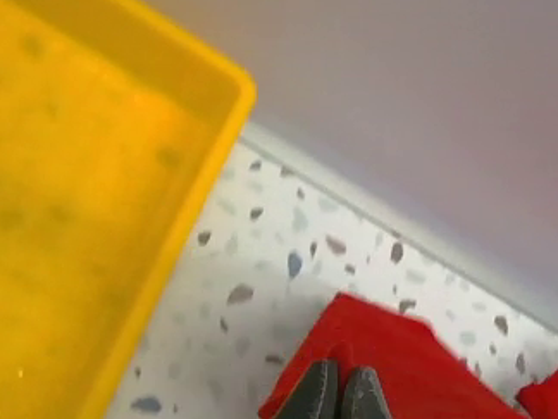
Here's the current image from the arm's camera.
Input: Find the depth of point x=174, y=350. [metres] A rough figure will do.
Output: 0.47 m
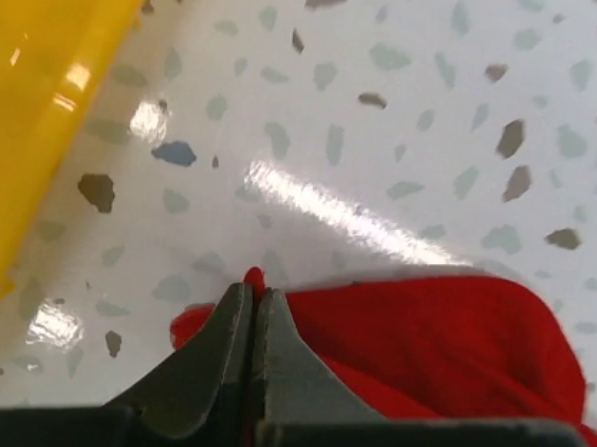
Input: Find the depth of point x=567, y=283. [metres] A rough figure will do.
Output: 0.29 m
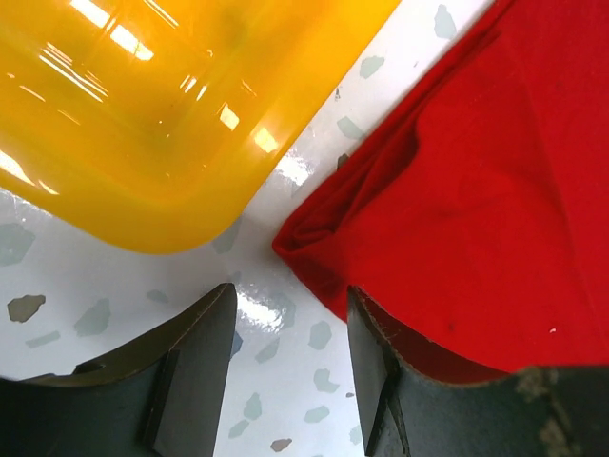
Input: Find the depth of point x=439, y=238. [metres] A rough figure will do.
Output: 0.18 m
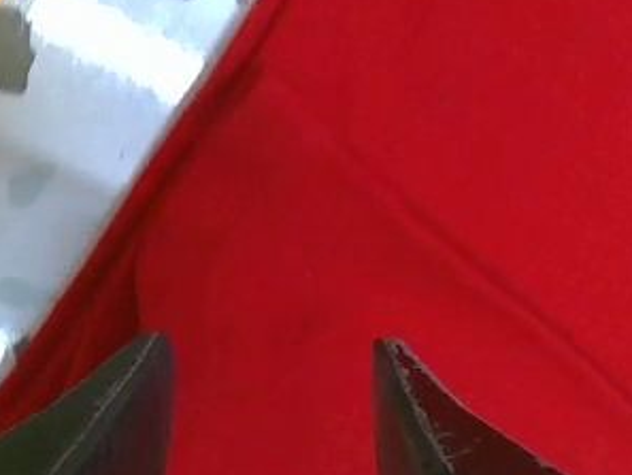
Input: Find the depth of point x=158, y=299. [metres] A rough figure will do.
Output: 0.19 m
